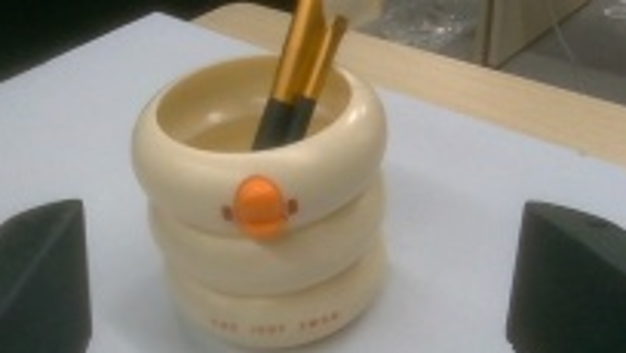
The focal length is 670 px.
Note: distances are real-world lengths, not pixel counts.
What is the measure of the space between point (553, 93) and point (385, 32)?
5.213 feet

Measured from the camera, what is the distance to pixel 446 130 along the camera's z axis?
0.419 metres

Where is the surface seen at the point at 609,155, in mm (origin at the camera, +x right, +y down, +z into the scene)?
(179, -13, 430)

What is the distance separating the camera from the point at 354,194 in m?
0.253

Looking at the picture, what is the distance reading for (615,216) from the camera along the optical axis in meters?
0.348

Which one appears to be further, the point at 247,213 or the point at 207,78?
the point at 207,78

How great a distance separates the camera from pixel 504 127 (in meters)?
0.462

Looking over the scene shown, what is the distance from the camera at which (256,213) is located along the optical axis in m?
0.230

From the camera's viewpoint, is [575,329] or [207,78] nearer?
[575,329]

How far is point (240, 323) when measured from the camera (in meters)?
0.271

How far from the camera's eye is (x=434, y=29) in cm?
203.1

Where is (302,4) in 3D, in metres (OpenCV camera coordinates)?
(-0.005, -0.070, 0.277)

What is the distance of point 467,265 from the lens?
32.5 centimetres

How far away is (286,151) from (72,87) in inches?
12.89

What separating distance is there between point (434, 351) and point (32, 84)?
1.258ft

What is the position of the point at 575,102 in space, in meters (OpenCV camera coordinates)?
(0.178, -0.050, 0.482)

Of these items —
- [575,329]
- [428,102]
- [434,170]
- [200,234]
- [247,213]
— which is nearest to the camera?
[575,329]

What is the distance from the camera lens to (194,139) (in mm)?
295

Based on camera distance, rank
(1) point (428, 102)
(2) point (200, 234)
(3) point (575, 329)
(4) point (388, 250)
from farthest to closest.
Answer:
1. (1) point (428, 102)
2. (4) point (388, 250)
3. (2) point (200, 234)
4. (3) point (575, 329)

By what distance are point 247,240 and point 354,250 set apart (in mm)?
45

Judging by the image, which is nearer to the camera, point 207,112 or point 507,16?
point 207,112

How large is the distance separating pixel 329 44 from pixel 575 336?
20.4cm

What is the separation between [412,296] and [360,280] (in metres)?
0.038
